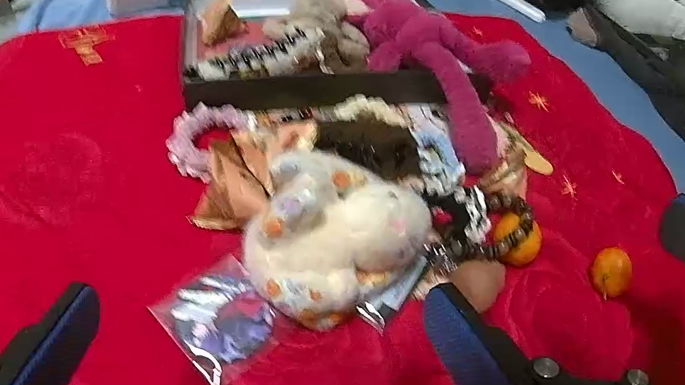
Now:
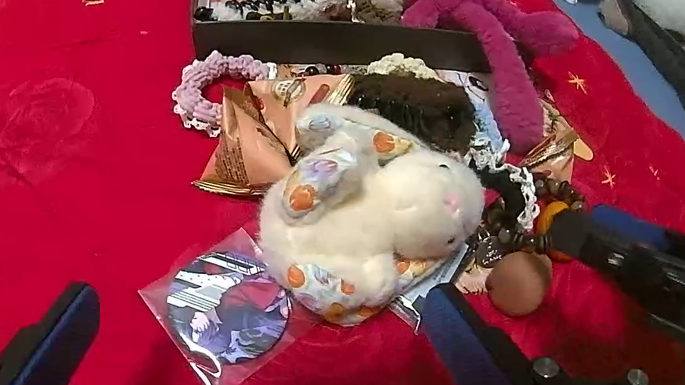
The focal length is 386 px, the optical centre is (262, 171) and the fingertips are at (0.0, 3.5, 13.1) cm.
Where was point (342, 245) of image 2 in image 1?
[309, 263]
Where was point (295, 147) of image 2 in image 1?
[271, 187]
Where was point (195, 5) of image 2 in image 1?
[183, 62]
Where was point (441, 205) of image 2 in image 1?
[387, 227]
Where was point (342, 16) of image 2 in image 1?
[313, 66]
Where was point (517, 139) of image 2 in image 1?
[472, 162]
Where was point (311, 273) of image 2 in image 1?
[285, 285]
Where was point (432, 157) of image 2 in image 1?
[382, 188]
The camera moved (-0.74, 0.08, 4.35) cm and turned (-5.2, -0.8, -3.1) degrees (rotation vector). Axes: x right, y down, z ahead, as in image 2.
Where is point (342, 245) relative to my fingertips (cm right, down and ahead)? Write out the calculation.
Match in image 1: (309, 263)
Lens distortion: small
Corrected for the turn = (309, 263) rotated by (5.2, 0.8, 3.1) degrees = (310, 229)
Parallax in x = 310 - 342 = -32 px
Pixels from centre = 310 - 262 = 48 px
Depth = (focal length * move right - pixels from centre * move ahead) / parallax = (386 * (-0.74) - 48 * 4.35) / (-32) = (-285.64 - 208.8) / (-32) = -494.44 / (-32) = 15.5 cm
Right of the camera ≈ 3.3 cm
Down from the camera ≈ 3.1 cm
From the fingertips = (right, down, depth) - fingertips = (3.3, 3.1, 15.5) - (0.0, 3.5, 13.1) = (3.3, -0.4, 2.4) cm
Between the fingers? no
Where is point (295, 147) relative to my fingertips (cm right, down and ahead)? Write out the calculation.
Match in image 1: (271, 187)
Lens distortion: small
Corrected for the turn = (271, 187) rotated by (5.2, 0.8, 3.1) degrees = (276, 153)
Parallax in x = 276 - 295 = -19 px
Pixels from centre = 276 - 262 = 14 px
Depth = (focal length * move right - pixels from centre * move ahead) / parallax = (386 * (-0.74) - 14 * 4.35) / (-19) = (-285.64 - 60.9) / (-19) = -346.54 / (-19) = 18.2 cm
Right of the camera = (x - centre x) * depth / focal length = (295 - 262) * 18.2 / 386 = 1.6 cm
Down from the camera = (y - centre y) * depth / focal length = (147 - 171) * 18.2 / 386 = -1.1 cm
From the fingertips = (right, down, depth) - fingertips = (1.6, -1.1, 18.2) - (0.0, 3.5, 13.1) = (1.6, -4.6, 5.1) cm
Between the fingers? no
